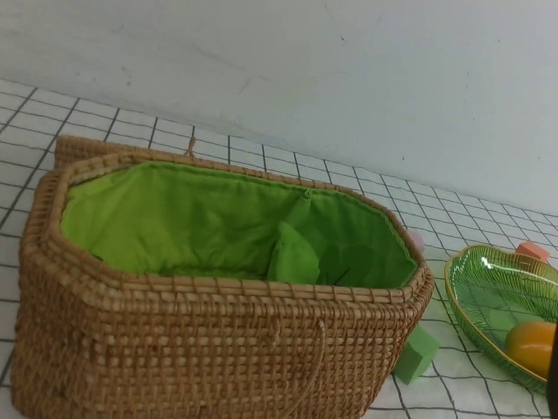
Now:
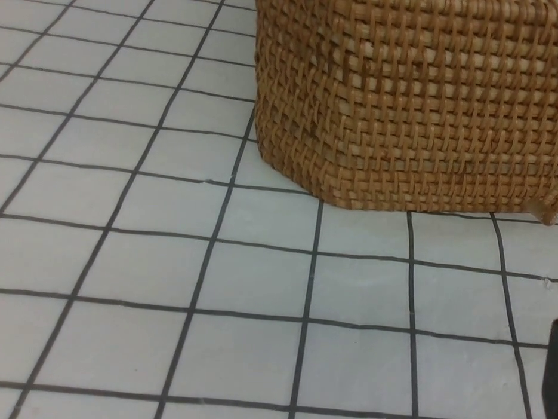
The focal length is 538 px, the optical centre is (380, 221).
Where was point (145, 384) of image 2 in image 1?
out of view
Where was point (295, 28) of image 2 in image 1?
[51, 316]
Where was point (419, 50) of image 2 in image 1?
[155, 338]
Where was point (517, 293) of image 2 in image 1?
out of view
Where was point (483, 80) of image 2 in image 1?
[209, 352]
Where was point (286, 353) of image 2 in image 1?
out of view
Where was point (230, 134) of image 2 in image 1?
out of view
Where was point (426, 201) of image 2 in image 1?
out of view
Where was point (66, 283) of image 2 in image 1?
out of view
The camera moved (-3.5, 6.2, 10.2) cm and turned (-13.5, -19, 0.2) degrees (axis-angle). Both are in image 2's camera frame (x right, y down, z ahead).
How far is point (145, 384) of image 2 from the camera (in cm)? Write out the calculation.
Match in image 1: out of view, so can't triangulate
Estimated depth ≈ 20.8 cm
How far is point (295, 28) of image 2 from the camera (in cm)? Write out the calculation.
Match in image 1: (51, 316)
Lens distortion: small
Without the rotation = (51, 316) rotated by (13.5, 19, -0.2) degrees = (264, 184)
Disparity in y = 184 - 28 = 156 px
Pixels from centre = 184 - 221 = -37 px
Depth = (focal length · move down - pixels from centre · move ahead) / disparity = (538 · 6.2 - (-37) · 10.2) / 156 = (3335.6 - (-377.4)) / 156 = 3713 / 156 = 23.8 cm
